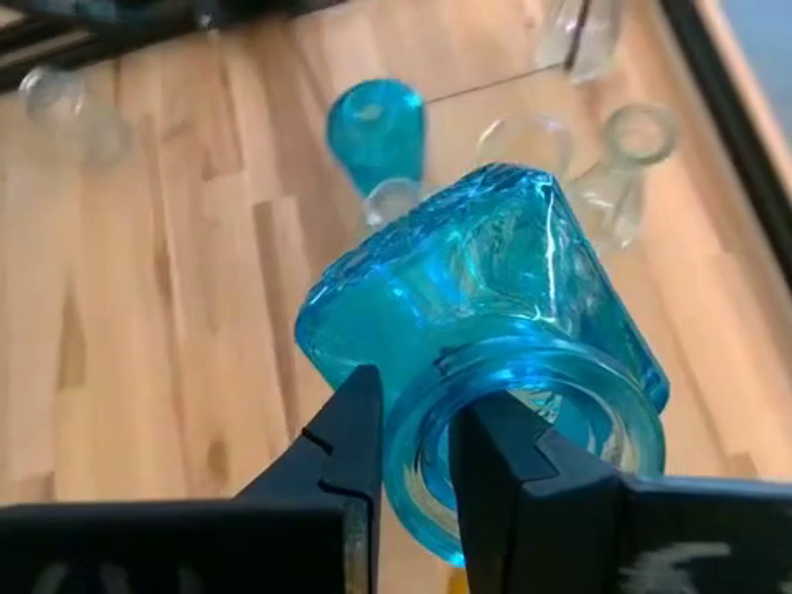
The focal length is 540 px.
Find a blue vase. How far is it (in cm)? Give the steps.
Position in the image: (375, 117)
Opposite edges: (327, 137), (424, 137)
Apparent span = 424 − 327 = 97 px
Real span ≈ 6.6 cm
Depth = focal length × real span ÷ apparent span = 540 × 6.6 ÷ 97 = 36.7 cm
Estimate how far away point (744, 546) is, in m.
0.035
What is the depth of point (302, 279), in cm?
47.9
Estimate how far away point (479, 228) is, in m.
0.110
